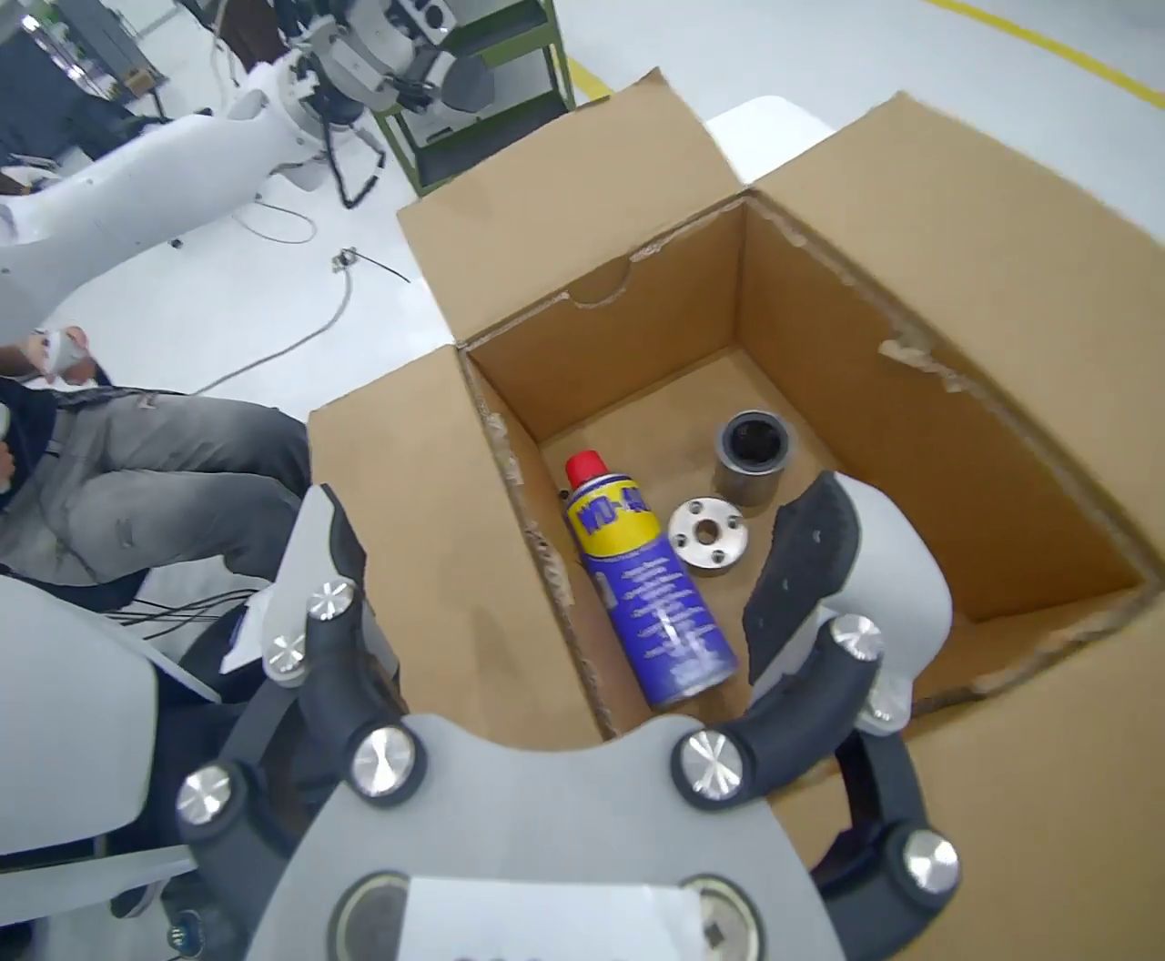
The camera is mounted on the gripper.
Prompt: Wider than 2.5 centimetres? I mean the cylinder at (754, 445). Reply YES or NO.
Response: YES

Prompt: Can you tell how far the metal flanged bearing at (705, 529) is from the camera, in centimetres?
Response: 34.7 centimetres

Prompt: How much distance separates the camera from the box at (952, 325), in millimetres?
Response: 203 millimetres

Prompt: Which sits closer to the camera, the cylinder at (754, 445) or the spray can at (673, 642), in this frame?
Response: the spray can

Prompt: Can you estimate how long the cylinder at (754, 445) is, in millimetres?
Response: 77 millimetres

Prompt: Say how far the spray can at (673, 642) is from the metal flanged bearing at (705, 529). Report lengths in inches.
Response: 4.2 inches

